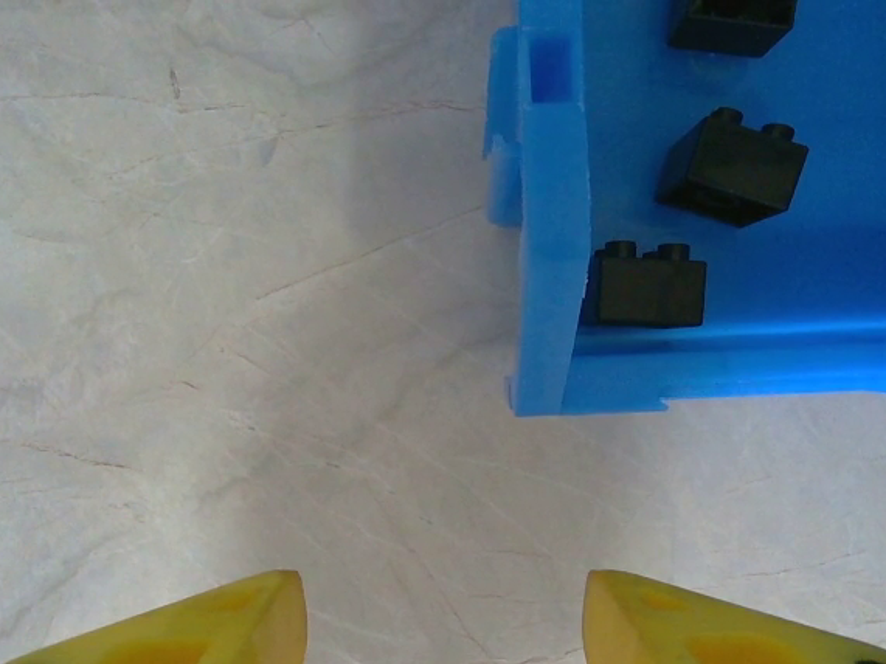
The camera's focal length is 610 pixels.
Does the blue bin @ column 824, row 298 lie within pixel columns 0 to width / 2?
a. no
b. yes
a.
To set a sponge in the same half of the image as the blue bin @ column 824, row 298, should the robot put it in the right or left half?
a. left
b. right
b.
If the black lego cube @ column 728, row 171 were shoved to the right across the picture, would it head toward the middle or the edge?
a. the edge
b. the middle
a.
